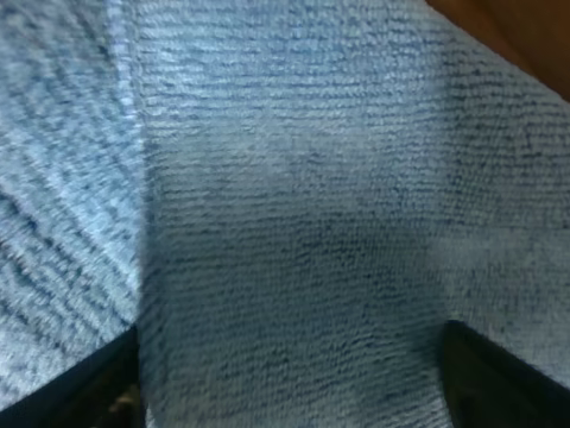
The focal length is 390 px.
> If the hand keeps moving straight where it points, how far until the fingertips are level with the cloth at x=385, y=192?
0.9 centimetres.
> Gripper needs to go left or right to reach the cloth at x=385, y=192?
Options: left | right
right
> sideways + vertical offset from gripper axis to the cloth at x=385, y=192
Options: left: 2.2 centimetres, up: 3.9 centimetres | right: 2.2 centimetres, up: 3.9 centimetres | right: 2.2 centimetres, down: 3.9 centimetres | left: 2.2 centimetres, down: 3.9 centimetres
right: 2.2 centimetres, up: 3.9 centimetres
